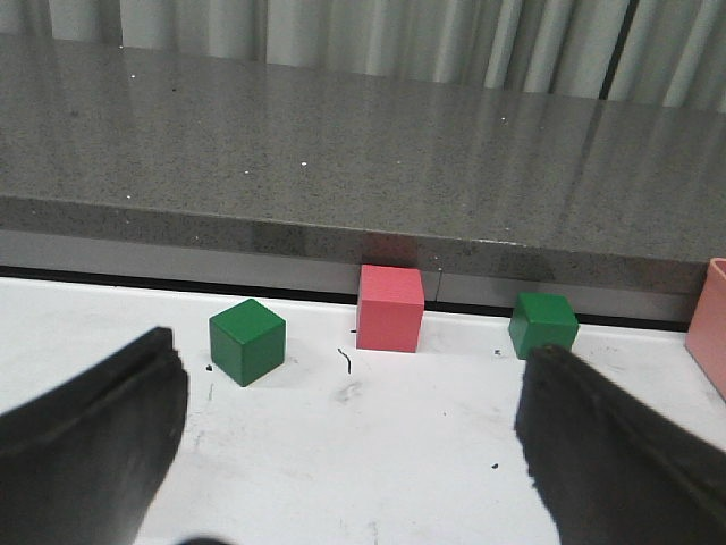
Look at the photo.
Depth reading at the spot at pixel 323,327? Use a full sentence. In this image, the depth of the spot at pixel 323,327 is roughly 0.564 m.
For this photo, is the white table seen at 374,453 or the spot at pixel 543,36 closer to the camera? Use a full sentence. From the camera's viewpoint, the closer of the white table seen at 374,453 and the spot at pixel 543,36 is the white table seen at 374,453.
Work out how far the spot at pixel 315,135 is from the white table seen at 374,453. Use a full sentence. The Euclidean distance from the spot at pixel 315,135 to the white table seen at 374,453 measures 0.462 m.
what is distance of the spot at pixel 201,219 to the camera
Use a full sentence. The spot at pixel 201,219 lies at roughly 0.552 m from the camera.
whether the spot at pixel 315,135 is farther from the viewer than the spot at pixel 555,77 no
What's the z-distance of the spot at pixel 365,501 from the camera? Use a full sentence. From the lens, the spot at pixel 365,501 is about 0.403 m away.
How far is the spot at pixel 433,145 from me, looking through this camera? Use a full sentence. The spot at pixel 433,145 has a depth from the camera of 0.782 m.
